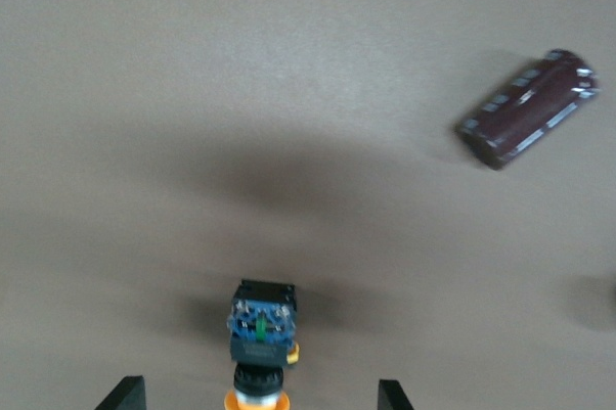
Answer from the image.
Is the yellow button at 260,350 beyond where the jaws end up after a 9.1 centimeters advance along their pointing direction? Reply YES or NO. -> NO.
